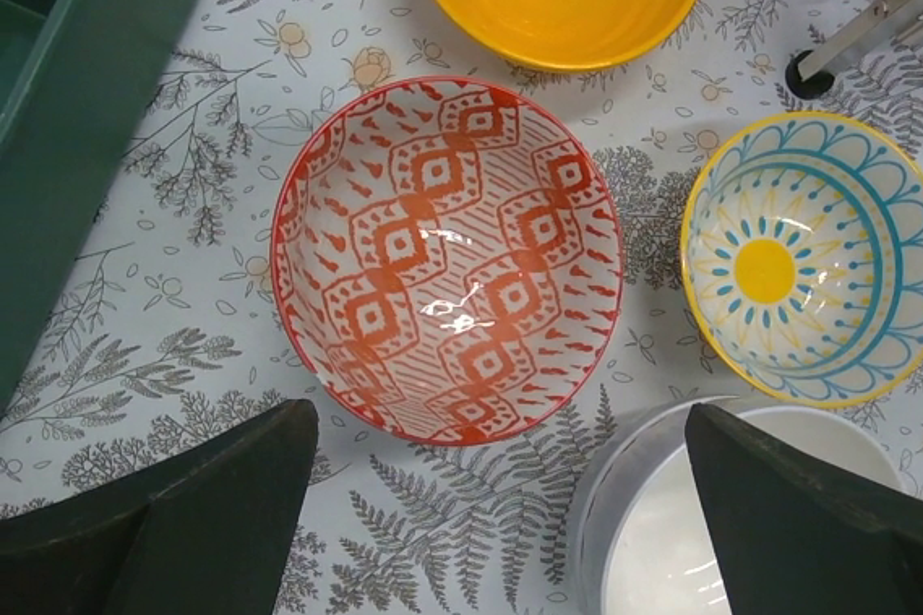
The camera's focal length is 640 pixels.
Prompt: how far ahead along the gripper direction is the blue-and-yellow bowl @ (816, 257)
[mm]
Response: roughly 144 mm

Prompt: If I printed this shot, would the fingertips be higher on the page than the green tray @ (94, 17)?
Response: no

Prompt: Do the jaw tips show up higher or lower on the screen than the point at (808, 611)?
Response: higher

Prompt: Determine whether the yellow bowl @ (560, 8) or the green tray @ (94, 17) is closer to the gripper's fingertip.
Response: the green tray

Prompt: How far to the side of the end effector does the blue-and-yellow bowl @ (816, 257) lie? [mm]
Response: right: 150 mm

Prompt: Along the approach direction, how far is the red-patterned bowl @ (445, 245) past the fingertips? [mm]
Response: roughly 105 mm

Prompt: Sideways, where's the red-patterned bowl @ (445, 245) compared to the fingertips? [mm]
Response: left: 23 mm

